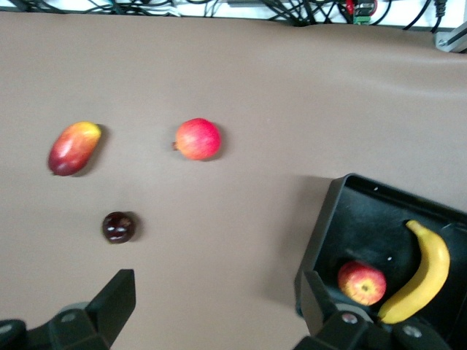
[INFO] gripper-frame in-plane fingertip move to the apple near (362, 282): 9 in right, 5 in down.
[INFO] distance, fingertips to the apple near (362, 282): 15 in.
